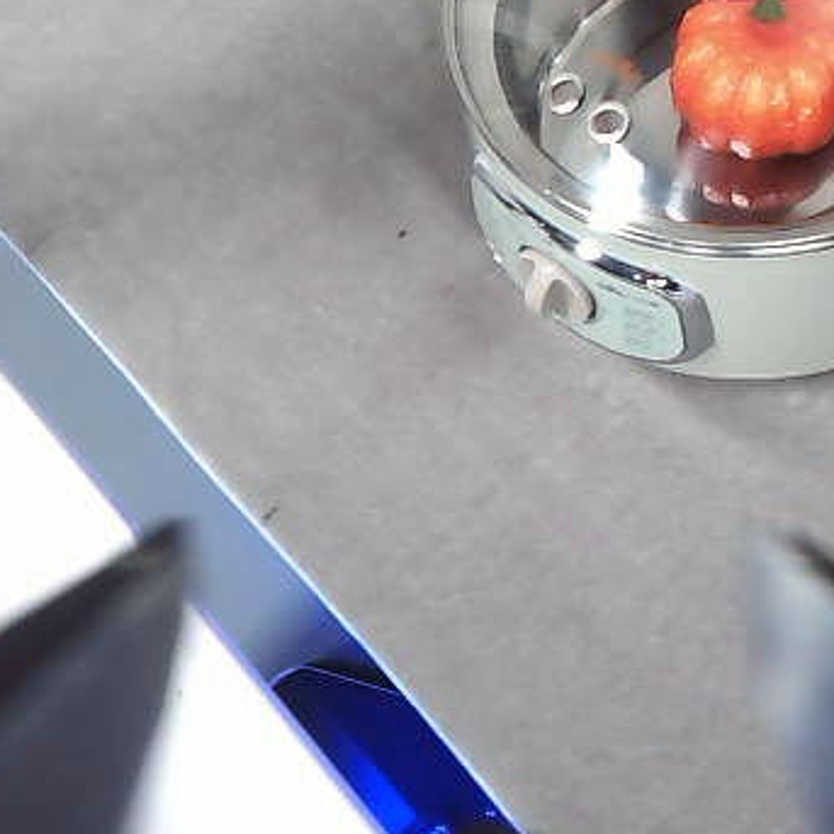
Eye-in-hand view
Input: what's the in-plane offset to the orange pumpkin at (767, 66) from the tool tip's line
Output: right: 12.0 centimeters, up: 1.2 centimeters
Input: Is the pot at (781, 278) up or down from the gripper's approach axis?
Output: down
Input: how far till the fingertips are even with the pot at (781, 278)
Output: around 25.8 centimeters
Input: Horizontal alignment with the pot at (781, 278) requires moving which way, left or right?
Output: right
